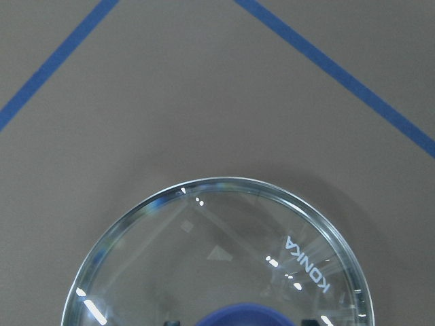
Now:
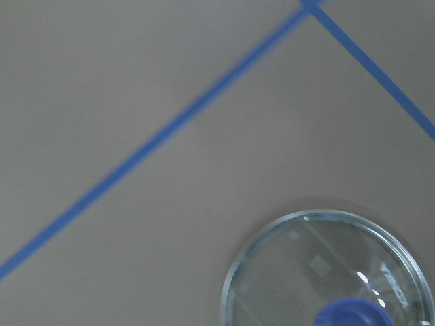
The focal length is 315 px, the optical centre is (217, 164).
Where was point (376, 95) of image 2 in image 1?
[255, 38]
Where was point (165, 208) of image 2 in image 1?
[14, 228]
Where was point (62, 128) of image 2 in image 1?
out of view
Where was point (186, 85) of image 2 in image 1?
[15, 69]
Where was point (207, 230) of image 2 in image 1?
[72, 245]
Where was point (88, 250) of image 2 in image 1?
out of view
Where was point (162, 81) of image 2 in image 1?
out of view
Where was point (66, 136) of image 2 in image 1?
out of view
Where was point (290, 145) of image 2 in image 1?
[158, 120]
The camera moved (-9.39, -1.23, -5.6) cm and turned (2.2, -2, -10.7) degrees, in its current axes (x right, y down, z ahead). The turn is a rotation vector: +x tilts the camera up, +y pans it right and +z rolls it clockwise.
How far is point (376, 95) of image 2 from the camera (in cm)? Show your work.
Same point in image 1: (255, 38)
Lens distortion: small
Corrected for the turn = (255, 38) rotated by (-2.2, 2, 10.7) degrees = (287, 61)
Parallax in x = 287 − 376 = -89 px
Pixels from centre = 287 − 217 = 70 px
Depth = (focal length × move right − pixels from centre × move ahead) / parallax = (315 × (-9.39) − 70 × (-5.6)) / (-89) = (-2957.85 − (-392)) / (-89) = -2565.85 / (-89) = 28.8 cm
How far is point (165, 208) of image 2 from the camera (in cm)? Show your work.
Same point in image 1: (14, 228)
Lens distortion: small
Corrected for the turn = (14, 228) rotated by (-2.2, 2, 10.7) degrees = (19, 202)
Parallax in x = 19 − 165 = -146 px
Pixels from centre = 19 − 217 = -198 px
Depth = (focal length × move right − pixels from centre × move ahead) / parallax = (315 × (-9.39) − (-198) × (-5.6)) / (-146) = (-2957.85 − 1108.8) / (-146) = -4066.65 / (-146) = 27.9 cm
